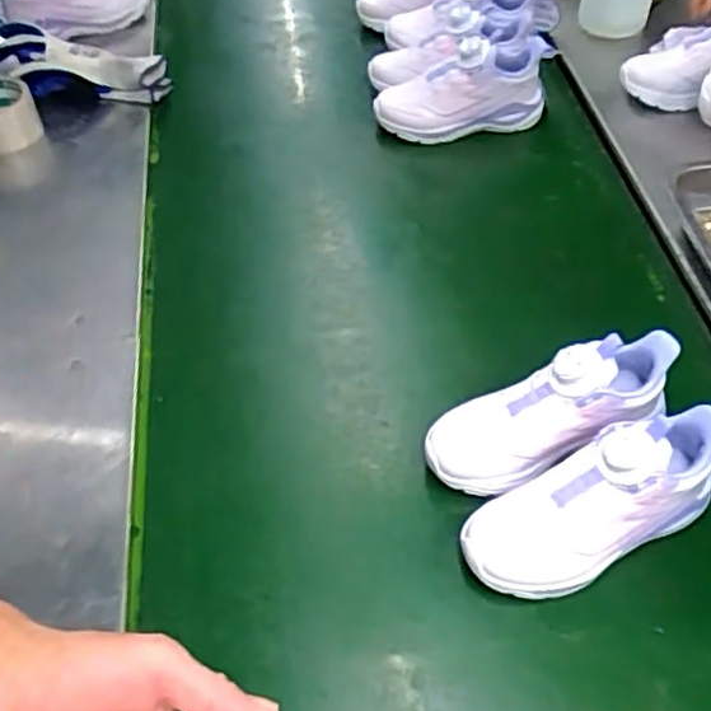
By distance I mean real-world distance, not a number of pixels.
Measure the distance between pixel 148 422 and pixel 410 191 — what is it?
45.6 cm

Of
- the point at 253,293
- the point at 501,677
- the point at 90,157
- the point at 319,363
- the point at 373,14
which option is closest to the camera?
the point at 501,677

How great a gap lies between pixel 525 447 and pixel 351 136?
1.912ft

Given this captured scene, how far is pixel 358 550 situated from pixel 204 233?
1.544ft

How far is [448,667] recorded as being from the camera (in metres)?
0.579

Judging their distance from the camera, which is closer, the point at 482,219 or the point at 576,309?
the point at 576,309

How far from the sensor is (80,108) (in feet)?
3.523

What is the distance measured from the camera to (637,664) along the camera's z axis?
0.576 metres

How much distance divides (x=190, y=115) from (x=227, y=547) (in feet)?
2.422

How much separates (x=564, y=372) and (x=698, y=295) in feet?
0.861

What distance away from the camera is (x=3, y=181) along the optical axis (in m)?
1.004

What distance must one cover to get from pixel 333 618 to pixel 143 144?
71.7cm

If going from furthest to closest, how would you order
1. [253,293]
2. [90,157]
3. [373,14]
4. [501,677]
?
[373,14]
[90,157]
[253,293]
[501,677]

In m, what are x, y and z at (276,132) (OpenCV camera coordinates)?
(-0.113, -0.318, 1.109)

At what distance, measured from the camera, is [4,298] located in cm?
82.9

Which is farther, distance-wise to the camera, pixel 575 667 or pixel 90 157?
pixel 90 157

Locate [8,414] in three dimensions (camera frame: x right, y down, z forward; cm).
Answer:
(-34.2, 5.8, 75.3)

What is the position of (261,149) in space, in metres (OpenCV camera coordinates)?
(-0.131, -0.285, 1.074)

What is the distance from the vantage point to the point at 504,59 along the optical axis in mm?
989

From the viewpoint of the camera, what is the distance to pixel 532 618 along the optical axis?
60.4cm

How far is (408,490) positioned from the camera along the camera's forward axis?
26.95 inches

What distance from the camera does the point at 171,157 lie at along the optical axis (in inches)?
42.19
